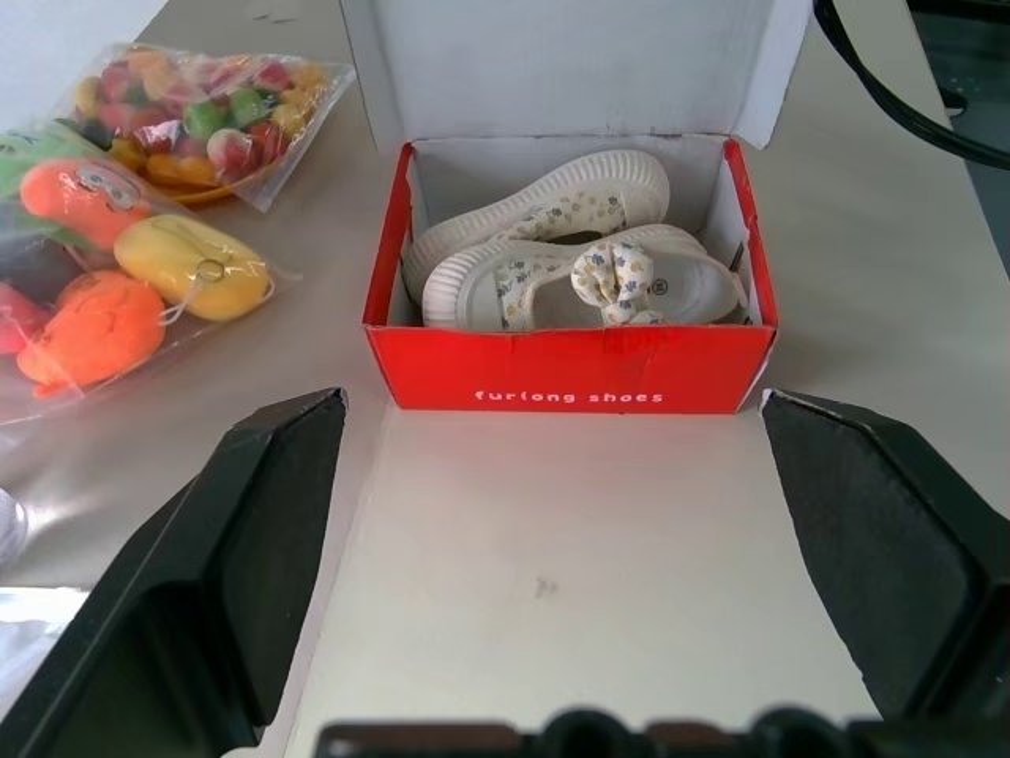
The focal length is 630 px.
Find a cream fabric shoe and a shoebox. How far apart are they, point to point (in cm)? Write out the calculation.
Cream fabric shoe: pixel (605, 193), depth: about 32.7 cm
Shoebox: pixel (490, 93), depth: about 32.7 cm
Difference across the image: about 8.0 cm
Depth difference = 32.7 - 32.7 = 0.0 cm
Straight-line distance = sqrt(difference across the image^2 + depth difference^2) = sqrt(8.0^2 + 0.0^2) = 8.0 cm
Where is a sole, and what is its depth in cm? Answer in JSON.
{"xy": [636, 172], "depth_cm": 33.0}
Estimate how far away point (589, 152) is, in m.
0.346
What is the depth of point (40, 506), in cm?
31.1
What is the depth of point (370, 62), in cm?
31.5
